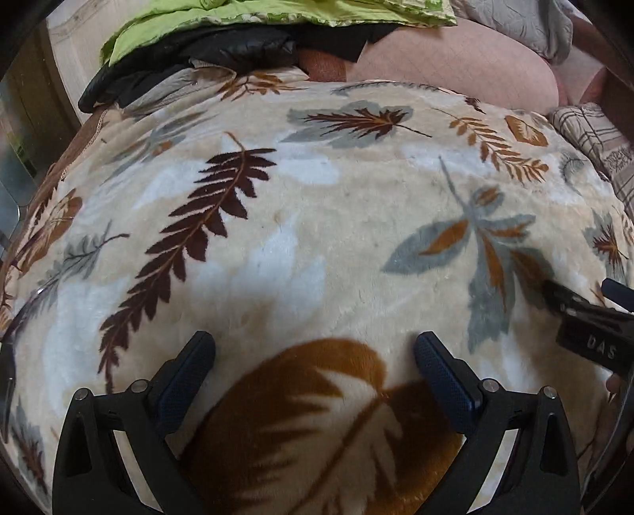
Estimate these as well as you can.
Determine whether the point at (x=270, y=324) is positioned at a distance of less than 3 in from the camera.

No

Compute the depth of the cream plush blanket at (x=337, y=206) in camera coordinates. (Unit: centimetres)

Estimated at 15.6 cm.

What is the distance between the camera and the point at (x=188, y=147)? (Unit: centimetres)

Around 20.4 cm.

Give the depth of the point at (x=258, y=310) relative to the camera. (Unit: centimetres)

That's 11.7 cm.

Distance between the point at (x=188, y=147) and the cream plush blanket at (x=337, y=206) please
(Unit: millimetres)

Somewhere around 172 mm.

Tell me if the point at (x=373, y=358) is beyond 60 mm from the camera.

Yes

